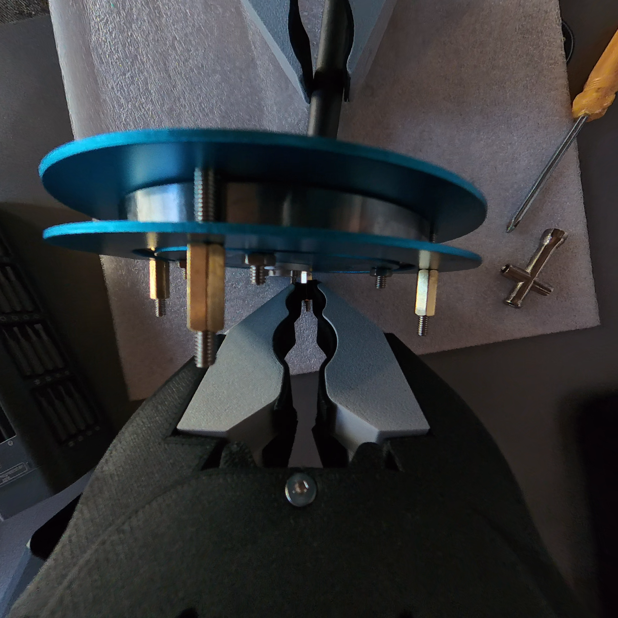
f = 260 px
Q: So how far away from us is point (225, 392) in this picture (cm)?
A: 7cm
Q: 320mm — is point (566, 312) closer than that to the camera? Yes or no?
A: yes
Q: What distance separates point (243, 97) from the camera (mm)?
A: 148mm
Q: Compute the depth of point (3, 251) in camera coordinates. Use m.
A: 0.15m
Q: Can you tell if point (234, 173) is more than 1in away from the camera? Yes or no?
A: yes
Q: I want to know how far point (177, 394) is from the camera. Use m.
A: 0.07m
